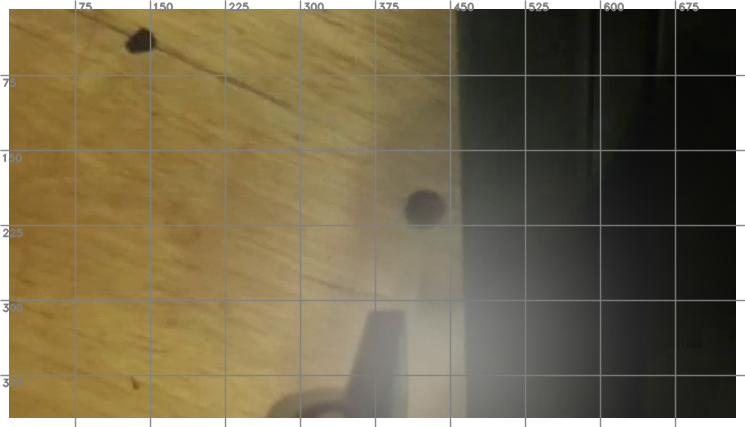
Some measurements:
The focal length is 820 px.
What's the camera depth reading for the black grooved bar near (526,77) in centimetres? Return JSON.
{"result_cm": 15.6}
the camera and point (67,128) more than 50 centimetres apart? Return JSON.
{"result": false}
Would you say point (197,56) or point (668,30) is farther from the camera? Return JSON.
{"result": "point (197,56)"}
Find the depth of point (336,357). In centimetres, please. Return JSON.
{"result_cm": 19.6}
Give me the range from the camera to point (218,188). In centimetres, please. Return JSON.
{"result_cm": 18.9}
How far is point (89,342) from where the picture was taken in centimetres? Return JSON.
{"result_cm": 20.5}
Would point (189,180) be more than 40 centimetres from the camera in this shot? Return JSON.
{"result": false}
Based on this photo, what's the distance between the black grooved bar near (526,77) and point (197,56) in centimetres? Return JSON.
{"result_cm": 7.2}
